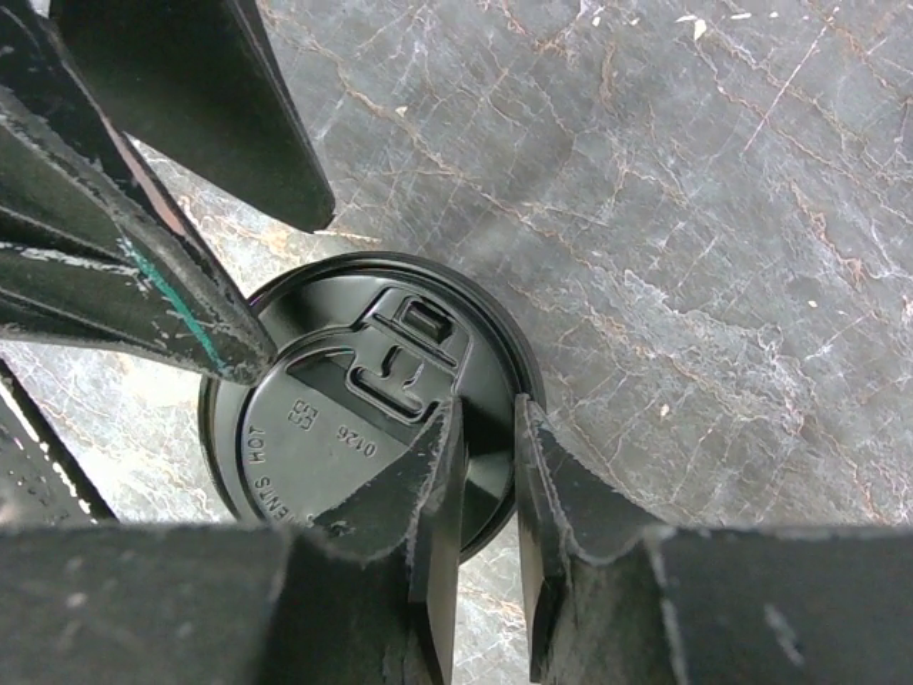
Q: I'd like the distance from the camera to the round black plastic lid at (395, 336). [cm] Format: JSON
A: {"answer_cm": 15.4}
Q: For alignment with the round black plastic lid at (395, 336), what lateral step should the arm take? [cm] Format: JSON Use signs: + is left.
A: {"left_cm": 2.4}
